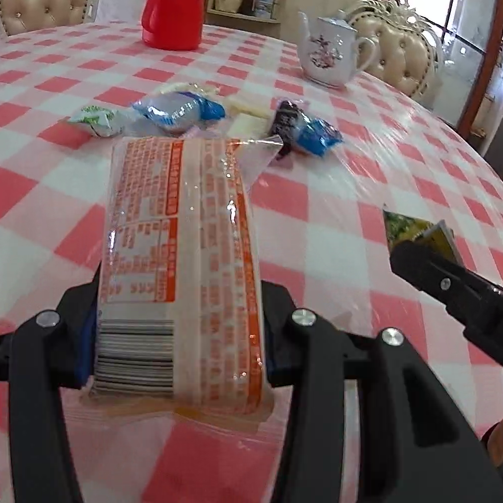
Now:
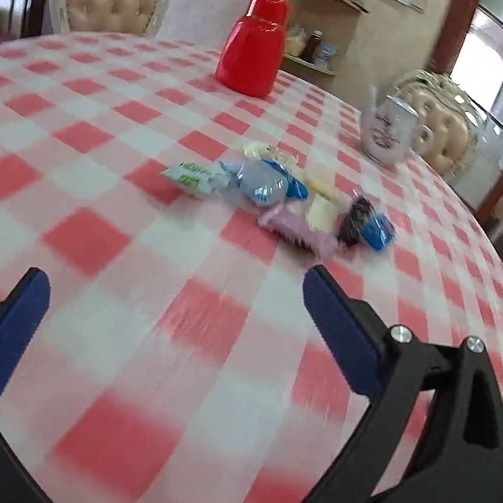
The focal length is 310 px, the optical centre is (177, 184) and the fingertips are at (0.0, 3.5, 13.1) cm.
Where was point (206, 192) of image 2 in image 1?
[107, 126]
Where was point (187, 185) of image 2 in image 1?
[88, 124]
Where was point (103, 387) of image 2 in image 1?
out of view
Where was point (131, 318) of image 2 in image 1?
[29, 245]
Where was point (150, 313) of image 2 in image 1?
[51, 238]
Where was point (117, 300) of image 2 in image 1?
[17, 234]
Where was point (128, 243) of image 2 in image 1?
[33, 186]
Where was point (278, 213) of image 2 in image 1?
[194, 135]
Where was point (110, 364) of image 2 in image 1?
[7, 290]
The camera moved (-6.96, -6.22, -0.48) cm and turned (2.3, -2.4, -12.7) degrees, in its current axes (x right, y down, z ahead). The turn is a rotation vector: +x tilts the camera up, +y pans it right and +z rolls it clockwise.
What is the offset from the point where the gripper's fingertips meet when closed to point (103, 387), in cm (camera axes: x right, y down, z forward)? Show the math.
Same point in image 1: out of view, so can't triangulate
Estimated depth ≈ 15.4 cm
Right of the camera ≈ -4.5 cm
Down from the camera ≈ 12.3 cm
From the fingertips = (right, down, depth) − fingertips = (-4.5, 12.3, 15.4) − (0.0, 3.5, 13.1) = (-4.5, 8.8, 2.3) cm
Would closing now pinch that exact spot? no
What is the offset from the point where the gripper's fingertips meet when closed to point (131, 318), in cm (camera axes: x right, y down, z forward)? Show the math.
Same point in image 1: (29, 245)
Lens distortion: too large to triangulate
Estimated depth ≈ 19.9 cm
Right of the camera ≈ -3.2 cm
Down from the camera ≈ 9.3 cm
From the fingertips = (right, down, depth) − fingertips = (-3.2, 9.3, 19.9) − (0.0, 3.5, 13.1) = (-3.2, 5.8, 6.8) cm
Would closing now pinch that exact spot? no
